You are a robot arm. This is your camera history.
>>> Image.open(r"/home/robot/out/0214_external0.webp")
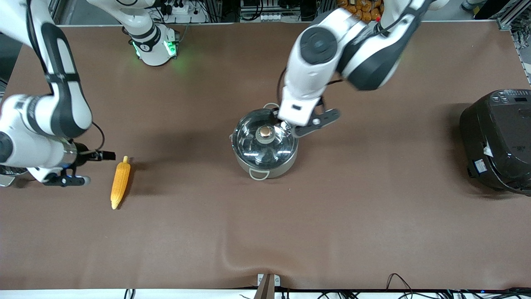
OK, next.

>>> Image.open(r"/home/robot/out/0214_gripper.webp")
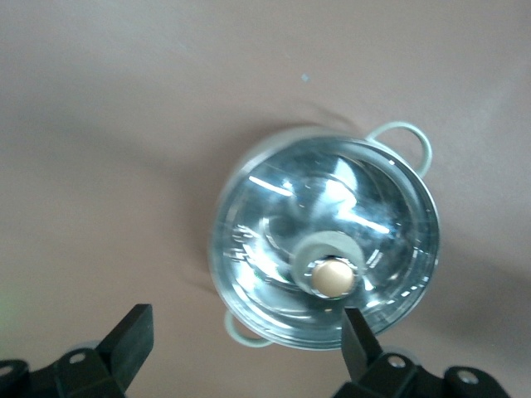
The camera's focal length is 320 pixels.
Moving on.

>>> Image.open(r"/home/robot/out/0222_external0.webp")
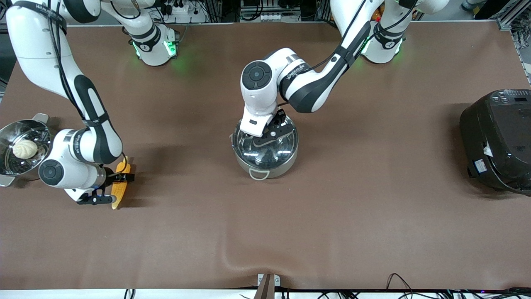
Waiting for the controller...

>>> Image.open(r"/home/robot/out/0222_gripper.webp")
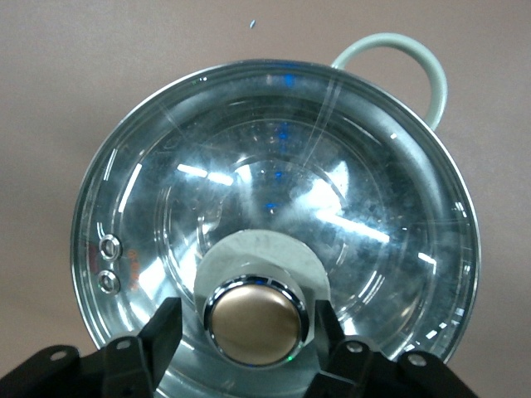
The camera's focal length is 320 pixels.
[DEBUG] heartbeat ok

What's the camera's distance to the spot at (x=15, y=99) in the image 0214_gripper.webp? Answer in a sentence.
The camera sees the spot at (x=15, y=99) in the image 0214_gripper.webp at a depth of 42.3 centimeters.
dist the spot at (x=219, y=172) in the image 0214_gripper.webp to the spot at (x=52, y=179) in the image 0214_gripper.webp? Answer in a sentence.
The direct distance between the spot at (x=219, y=172) in the image 0214_gripper.webp and the spot at (x=52, y=179) in the image 0214_gripper.webp works out to 23.8 centimeters.
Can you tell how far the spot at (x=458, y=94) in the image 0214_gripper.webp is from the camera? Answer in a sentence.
The spot at (x=458, y=94) in the image 0214_gripper.webp sits 41.8 centimeters from the camera.
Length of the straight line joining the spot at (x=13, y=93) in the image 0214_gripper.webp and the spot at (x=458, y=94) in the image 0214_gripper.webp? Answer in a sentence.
A straight line from the spot at (x=13, y=93) in the image 0214_gripper.webp to the spot at (x=458, y=94) in the image 0214_gripper.webp would be 58.6 centimeters long.
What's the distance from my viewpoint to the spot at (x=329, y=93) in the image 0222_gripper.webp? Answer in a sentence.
The depth at the spot at (x=329, y=93) in the image 0222_gripper.webp is 17.3 centimeters.
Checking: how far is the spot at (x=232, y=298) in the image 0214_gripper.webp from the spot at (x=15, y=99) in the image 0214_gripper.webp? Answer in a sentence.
The Euclidean distance from the spot at (x=232, y=298) in the image 0214_gripper.webp to the spot at (x=15, y=99) in the image 0214_gripper.webp measures 38.8 centimeters.
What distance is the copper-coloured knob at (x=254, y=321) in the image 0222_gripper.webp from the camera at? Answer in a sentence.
The copper-coloured knob at (x=254, y=321) in the image 0222_gripper.webp sits 13.4 centimeters from the camera.
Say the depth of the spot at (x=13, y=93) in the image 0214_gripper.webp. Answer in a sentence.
From where the picture was taken, the spot at (x=13, y=93) in the image 0214_gripper.webp is about 42.1 centimeters away.
